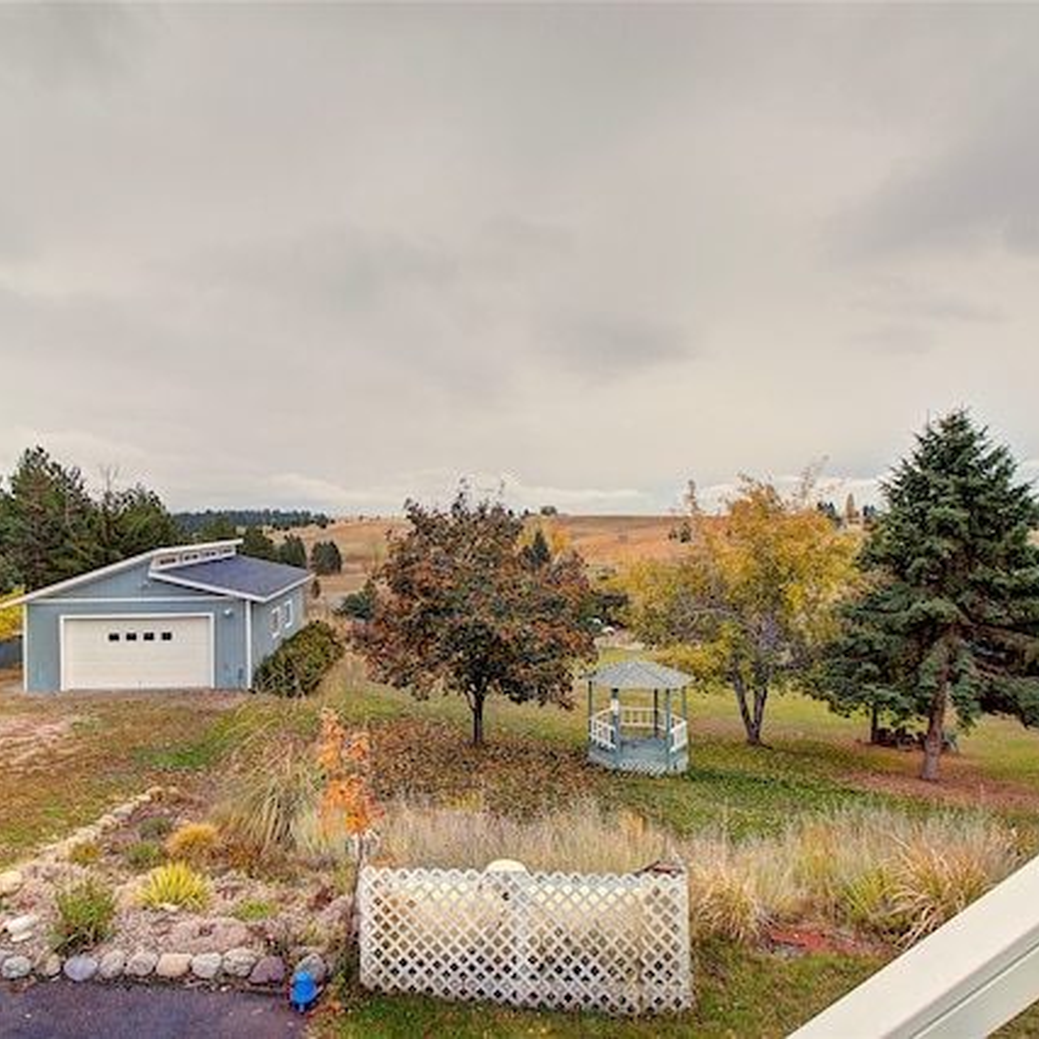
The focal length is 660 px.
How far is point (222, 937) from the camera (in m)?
4.938
